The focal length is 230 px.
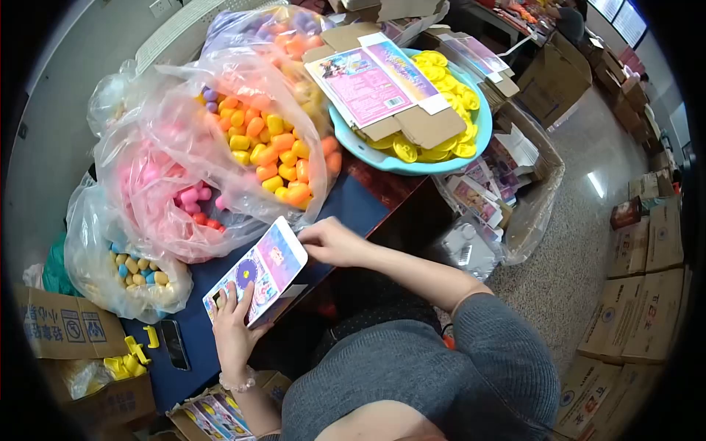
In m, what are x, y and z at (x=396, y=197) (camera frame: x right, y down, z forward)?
(0.096, -0.033, 0.489)

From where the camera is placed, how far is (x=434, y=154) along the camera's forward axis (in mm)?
374

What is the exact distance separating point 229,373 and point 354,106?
497 millimetres

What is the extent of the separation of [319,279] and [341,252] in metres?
0.15

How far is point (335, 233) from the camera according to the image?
0.34 metres

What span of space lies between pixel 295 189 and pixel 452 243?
1.428 ft

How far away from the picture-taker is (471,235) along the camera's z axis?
583 mm

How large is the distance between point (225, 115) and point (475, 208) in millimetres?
818

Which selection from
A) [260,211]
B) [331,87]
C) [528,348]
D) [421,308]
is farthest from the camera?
[421,308]

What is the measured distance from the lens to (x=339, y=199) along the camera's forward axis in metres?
0.49

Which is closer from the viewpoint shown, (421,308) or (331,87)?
(331,87)

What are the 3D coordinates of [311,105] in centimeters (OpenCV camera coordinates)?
(-7.8, -20.9, 40.6)

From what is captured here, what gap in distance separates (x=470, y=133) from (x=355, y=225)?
29.5 centimetres

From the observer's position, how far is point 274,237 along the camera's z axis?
0.39 meters

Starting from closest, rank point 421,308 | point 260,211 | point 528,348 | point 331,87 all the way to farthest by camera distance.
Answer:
point 528,348 → point 331,87 → point 260,211 → point 421,308

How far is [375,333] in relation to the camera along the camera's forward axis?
0.961 feet

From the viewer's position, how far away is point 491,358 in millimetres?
158

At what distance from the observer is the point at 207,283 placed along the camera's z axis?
45.3cm

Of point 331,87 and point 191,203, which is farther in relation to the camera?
point 191,203

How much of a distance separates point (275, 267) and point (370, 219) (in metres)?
0.22

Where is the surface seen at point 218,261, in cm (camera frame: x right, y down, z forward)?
(-31.8, 11.8, 46.9)

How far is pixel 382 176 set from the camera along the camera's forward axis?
0.50 meters
